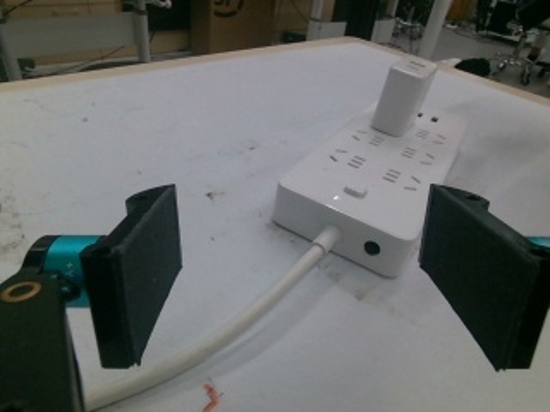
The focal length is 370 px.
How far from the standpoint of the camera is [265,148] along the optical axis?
12.57 inches

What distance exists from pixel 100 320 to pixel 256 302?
0.106 metres

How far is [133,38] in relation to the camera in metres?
1.796

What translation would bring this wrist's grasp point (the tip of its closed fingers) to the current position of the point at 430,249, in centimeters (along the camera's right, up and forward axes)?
(4.1, -0.6, 0.3)

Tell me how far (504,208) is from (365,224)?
15.3 cm

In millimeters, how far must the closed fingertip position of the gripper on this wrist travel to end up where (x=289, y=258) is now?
106

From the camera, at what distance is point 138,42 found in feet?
5.871

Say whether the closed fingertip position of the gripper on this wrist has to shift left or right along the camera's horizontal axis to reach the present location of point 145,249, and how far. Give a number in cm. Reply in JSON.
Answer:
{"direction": "left", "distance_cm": 3.7}

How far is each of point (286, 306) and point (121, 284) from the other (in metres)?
0.127

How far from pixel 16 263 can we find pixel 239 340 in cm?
12.3

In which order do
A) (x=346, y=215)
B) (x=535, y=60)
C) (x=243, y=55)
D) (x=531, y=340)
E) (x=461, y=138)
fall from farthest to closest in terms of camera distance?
(x=535, y=60) > (x=243, y=55) > (x=461, y=138) > (x=346, y=215) > (x=531, y=340)

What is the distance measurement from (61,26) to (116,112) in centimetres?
160.6

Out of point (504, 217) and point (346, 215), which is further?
point (504, 217)

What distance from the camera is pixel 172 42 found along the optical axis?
8.498 ft

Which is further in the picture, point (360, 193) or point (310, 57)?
point (310, 57)

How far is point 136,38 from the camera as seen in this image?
1791 mm

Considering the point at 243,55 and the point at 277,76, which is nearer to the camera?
the point at 277,76

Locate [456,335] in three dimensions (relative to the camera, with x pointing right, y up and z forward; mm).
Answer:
(91, -65, 188)

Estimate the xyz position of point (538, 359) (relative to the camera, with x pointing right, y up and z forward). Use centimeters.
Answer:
(12.8, -7.5, 18.2)

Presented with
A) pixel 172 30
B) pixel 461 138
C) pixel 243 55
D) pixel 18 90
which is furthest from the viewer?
pixel 172 30

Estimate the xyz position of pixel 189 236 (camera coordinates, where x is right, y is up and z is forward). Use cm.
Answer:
(-5.1, -1.8, 22.2)

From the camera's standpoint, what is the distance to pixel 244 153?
30.8 centimetres

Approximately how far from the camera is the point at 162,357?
160mm

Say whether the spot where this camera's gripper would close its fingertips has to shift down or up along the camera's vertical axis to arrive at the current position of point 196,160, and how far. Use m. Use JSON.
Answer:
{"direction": "up", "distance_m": 0.043}

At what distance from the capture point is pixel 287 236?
0.233 meters

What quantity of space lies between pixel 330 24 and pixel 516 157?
213.9cm

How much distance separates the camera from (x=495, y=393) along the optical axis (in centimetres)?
16.5
